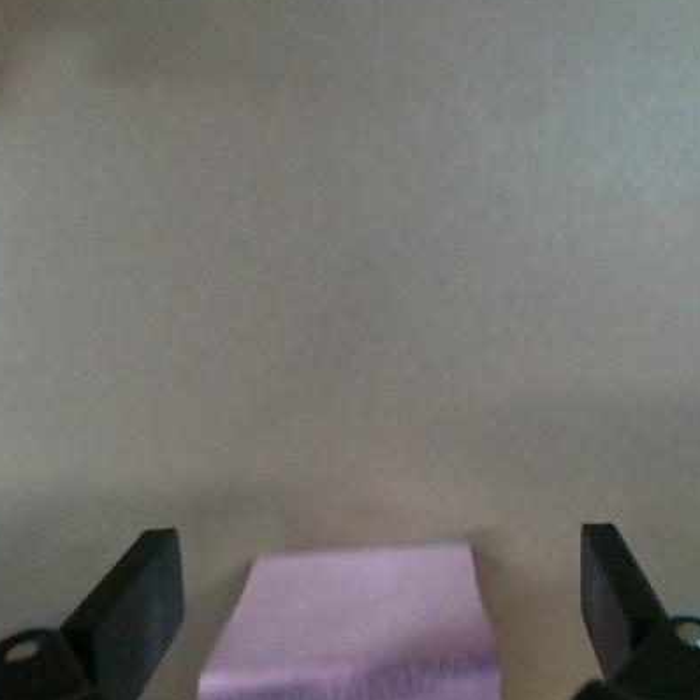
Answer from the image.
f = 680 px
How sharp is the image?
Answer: The image is somewhat soft and grainy.
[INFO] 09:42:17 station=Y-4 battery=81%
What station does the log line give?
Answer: The log line gives the station as Y-4.
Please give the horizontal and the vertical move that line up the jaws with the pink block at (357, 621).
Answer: left by 6 mm; down by 18 mm
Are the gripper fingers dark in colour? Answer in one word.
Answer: Yes
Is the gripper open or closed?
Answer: It is open.
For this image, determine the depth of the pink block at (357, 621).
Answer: 159 mm
